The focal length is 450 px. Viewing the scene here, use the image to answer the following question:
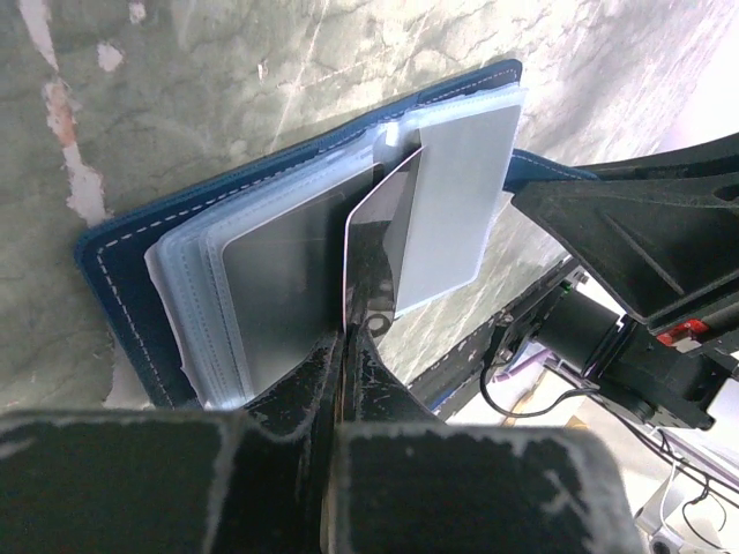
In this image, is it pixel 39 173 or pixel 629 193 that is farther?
pixel 629 193

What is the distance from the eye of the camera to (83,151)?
0.079m

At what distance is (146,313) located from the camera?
10.3 cm

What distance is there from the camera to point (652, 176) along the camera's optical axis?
0.183 m

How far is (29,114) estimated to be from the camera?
7.1 cm

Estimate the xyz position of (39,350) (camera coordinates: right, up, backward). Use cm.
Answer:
(-6.8, -1.4, -9.2)

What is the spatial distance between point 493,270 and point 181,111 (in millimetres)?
235

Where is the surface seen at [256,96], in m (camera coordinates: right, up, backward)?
(-0.025, 0.040, -0.099)

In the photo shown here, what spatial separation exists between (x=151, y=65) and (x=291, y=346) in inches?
3.36

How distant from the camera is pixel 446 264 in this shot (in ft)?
0.645

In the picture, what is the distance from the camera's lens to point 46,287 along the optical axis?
8.7 cm

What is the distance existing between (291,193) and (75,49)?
0.051 meters

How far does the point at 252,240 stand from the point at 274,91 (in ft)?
0.112

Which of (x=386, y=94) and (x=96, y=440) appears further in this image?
(x=386, y=94)

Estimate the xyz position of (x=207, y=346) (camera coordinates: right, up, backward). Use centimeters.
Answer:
(-4.1, -1.7, -11.3)

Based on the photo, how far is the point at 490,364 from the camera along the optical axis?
38.6 centimetres

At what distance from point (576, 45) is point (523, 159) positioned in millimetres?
66

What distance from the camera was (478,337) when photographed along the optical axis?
34.8 centimetres

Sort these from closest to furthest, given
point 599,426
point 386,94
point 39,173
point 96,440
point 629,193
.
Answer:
point 96,440 < point 39,173 < point 386,94 < point 629,193 < point 599,426

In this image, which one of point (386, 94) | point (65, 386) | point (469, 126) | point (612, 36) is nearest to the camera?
point (65, 386)

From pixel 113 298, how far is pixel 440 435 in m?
0.086

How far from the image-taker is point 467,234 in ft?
0.637

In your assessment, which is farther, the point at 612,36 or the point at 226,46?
the point at 612,36
